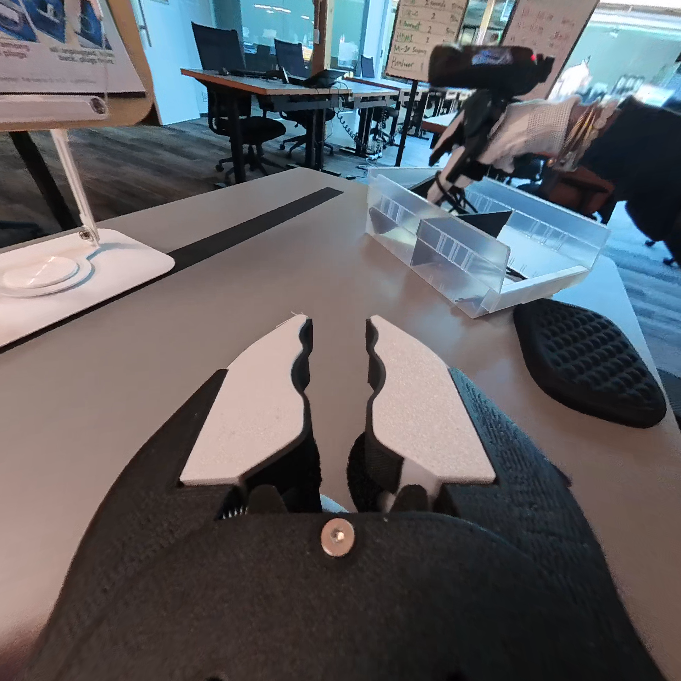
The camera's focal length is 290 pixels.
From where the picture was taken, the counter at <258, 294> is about 350 mm away.
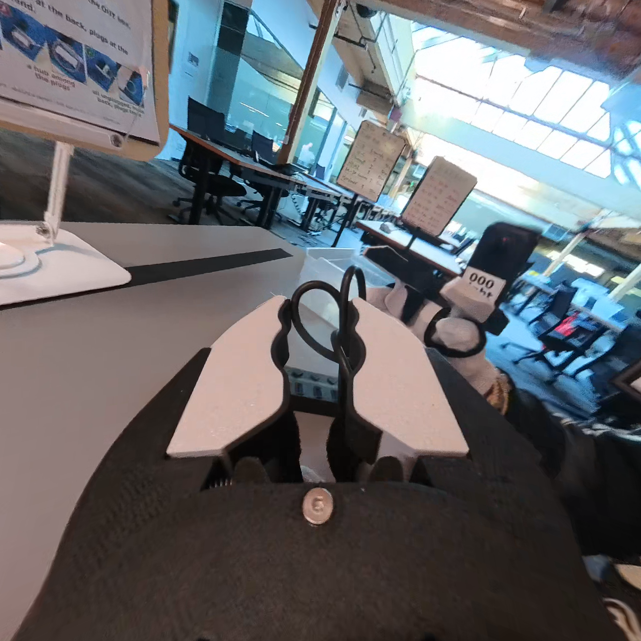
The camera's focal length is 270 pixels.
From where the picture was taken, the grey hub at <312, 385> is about 310 mm away.
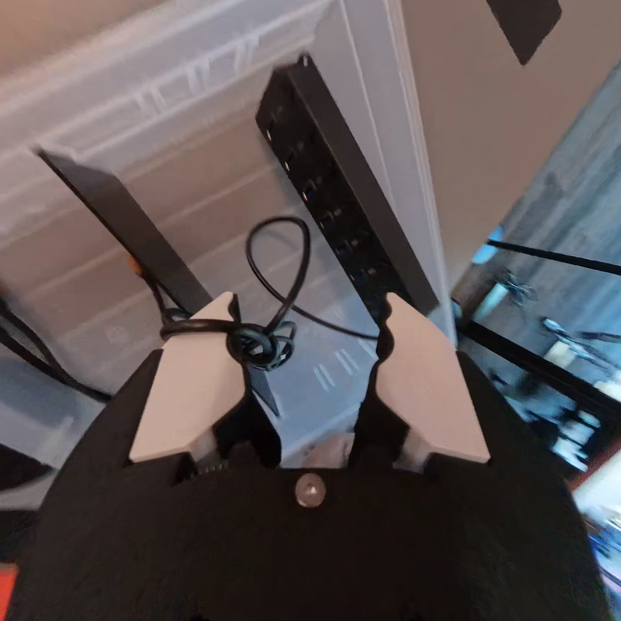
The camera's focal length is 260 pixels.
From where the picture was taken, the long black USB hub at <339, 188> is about 156 mm away.
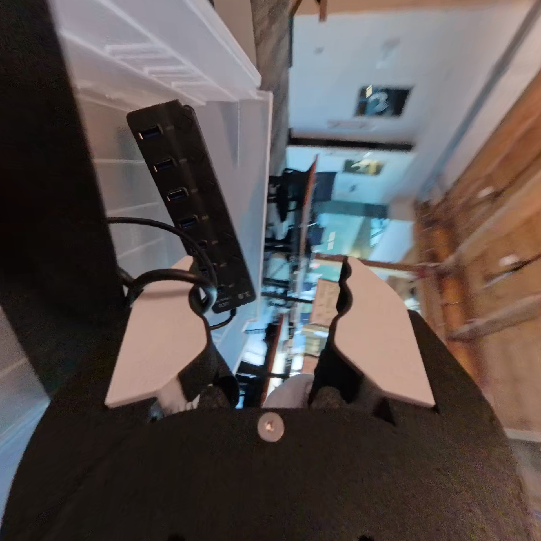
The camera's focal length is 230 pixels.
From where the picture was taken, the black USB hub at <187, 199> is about 180 mm away.
